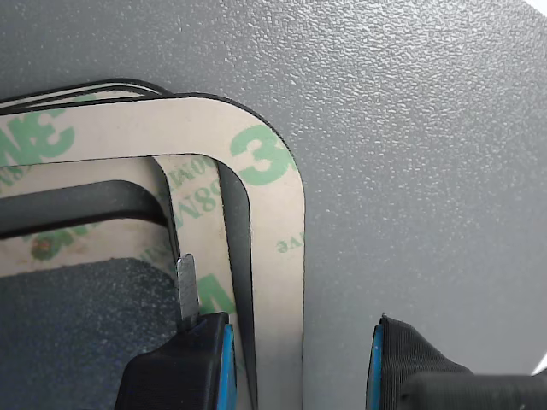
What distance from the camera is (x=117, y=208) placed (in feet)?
0.489
